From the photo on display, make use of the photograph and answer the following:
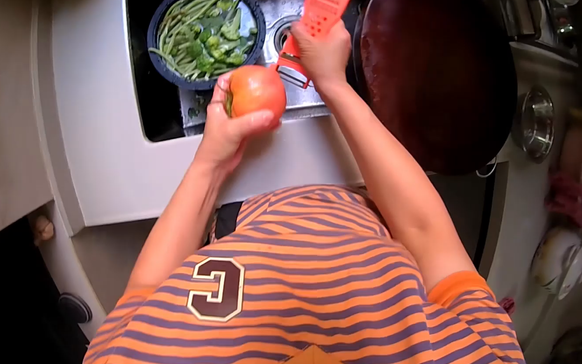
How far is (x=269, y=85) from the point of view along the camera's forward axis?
292mm

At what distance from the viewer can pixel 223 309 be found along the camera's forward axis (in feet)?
0.620

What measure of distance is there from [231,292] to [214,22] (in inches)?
19.05

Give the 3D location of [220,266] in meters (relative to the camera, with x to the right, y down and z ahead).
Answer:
(-0.061, 0.074, 0.223)

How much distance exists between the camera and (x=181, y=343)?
150mm

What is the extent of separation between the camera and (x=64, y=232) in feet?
1.188

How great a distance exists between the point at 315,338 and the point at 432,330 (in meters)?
0.090

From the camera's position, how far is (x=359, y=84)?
1.310ft

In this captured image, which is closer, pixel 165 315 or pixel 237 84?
pixel 165 315

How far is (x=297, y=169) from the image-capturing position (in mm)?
435

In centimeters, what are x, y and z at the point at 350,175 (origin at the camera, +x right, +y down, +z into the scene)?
(10.0, -1.2, 44.7)

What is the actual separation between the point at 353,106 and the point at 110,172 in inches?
15.39

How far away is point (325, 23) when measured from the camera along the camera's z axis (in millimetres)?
320

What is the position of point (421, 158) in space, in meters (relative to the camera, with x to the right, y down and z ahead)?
(0.215, -0.039, 0.406)

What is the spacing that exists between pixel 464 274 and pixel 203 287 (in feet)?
0.768

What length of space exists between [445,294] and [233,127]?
0.899ft

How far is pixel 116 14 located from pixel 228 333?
49.1 centimetres

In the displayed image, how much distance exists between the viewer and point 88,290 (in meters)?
0.395

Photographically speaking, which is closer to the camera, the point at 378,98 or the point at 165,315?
the point at 165,315

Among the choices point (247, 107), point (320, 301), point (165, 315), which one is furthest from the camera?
point (247, 107)

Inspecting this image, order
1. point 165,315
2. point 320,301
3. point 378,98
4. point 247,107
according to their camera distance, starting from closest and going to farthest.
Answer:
point 165,315 < point 320,301 < point 247,107 < point 378,98

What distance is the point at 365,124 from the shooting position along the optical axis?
309 mm
